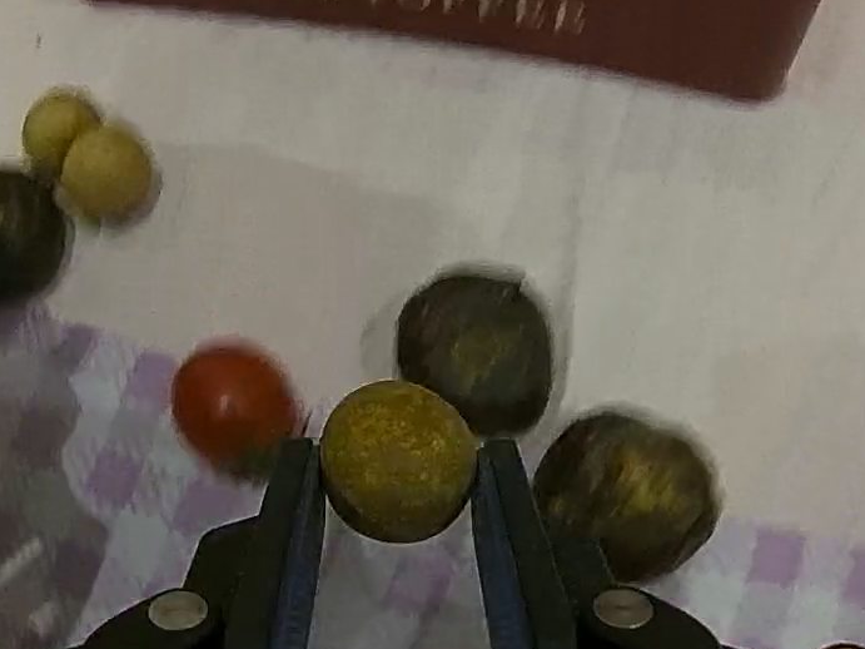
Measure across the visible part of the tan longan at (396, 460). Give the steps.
Physical size ≈ 2.4 cm
Opposite edges: (365, 536), (426, 388)
Apparent size = √((426 - 365)² + (536 - 388)²) = 160 px
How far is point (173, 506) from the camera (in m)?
0.17
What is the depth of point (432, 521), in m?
0.11
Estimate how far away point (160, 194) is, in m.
0.20
